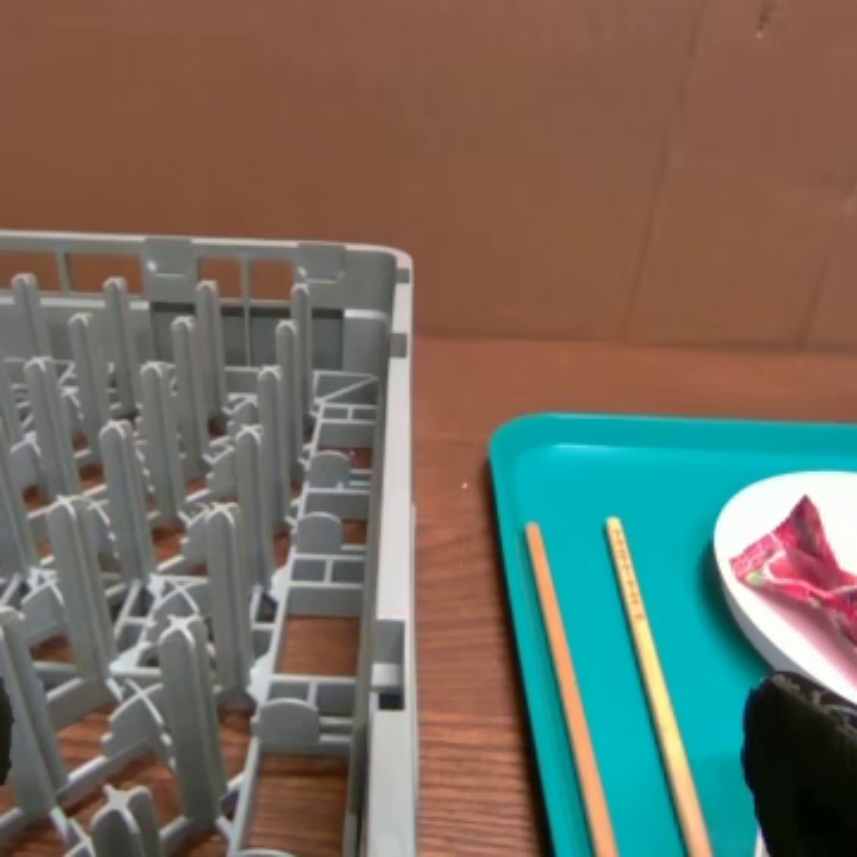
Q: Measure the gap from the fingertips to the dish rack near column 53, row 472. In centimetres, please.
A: 31.8
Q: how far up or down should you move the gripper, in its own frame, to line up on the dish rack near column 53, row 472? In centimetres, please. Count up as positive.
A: -10.9
